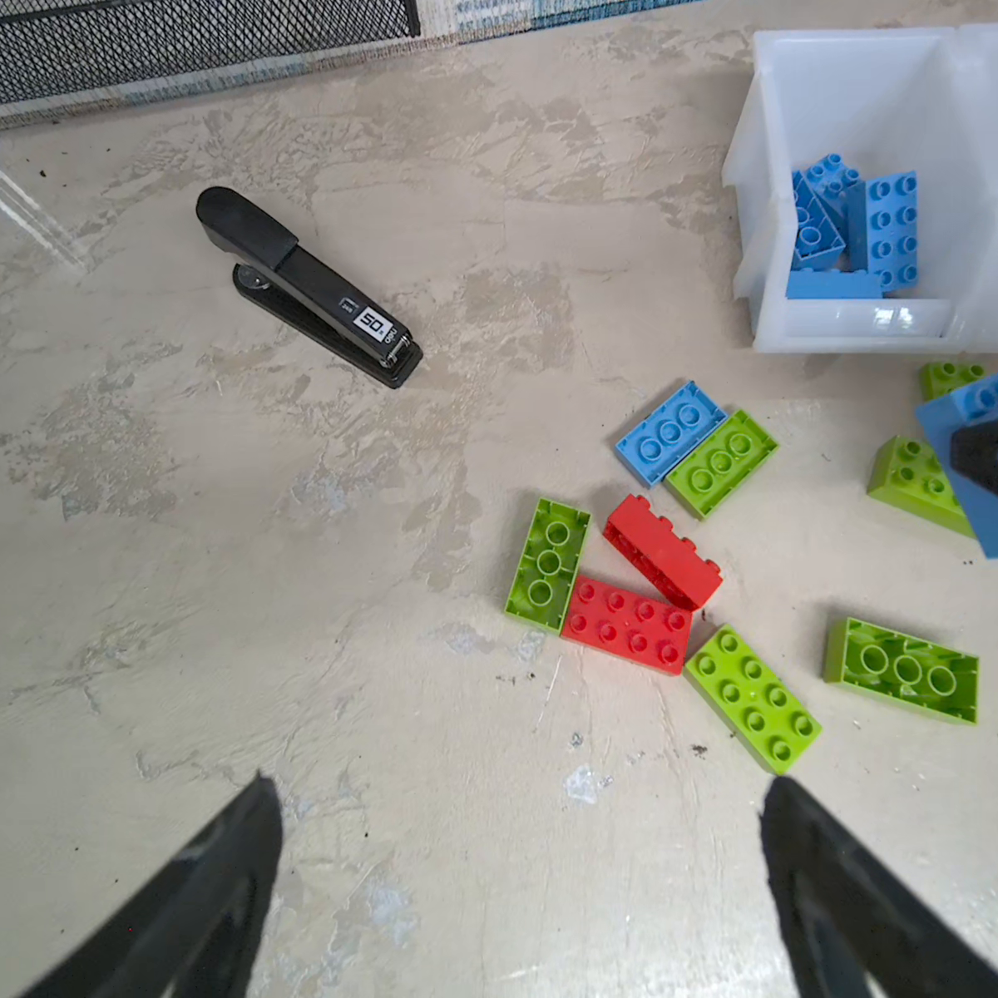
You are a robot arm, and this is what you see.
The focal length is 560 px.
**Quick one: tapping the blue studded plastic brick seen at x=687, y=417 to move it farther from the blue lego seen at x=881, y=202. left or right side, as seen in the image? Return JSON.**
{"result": "right"}

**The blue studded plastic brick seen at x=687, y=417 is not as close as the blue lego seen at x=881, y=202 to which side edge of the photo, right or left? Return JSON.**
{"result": "right"}

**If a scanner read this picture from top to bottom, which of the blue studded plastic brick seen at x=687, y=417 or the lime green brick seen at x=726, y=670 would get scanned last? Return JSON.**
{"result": "the lime green brick"}

